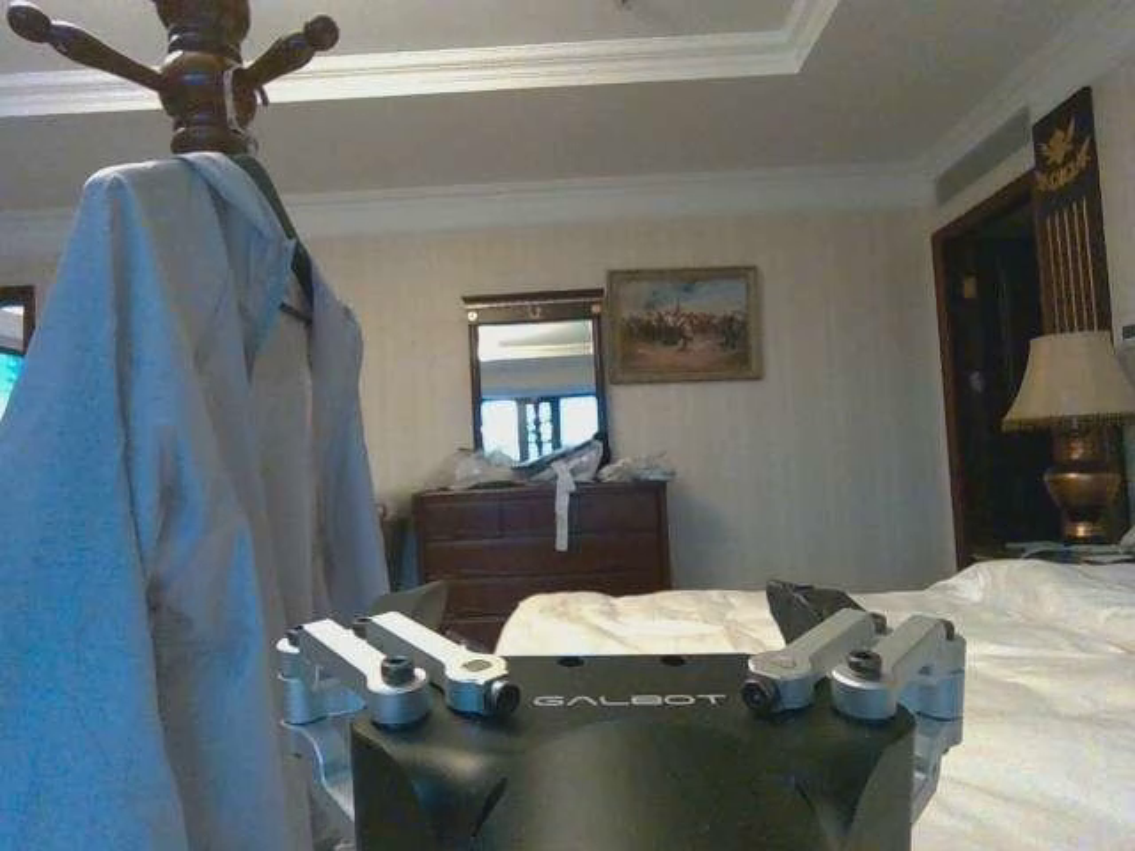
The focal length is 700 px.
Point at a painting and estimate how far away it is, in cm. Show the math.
Pixel: (683, 323)
Edge pixels: (611, 327), (758, 322)
Size in the image = √((758 - 611)² + (327 - 322)²) = 147 px
Real size ≈ 79.3 cm
Depth = focal length × real size / size in the image = 700 × 79.3 / 147 = 377.6 cm
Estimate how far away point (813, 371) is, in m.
3.751
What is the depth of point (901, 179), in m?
3.801
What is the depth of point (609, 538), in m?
3.225
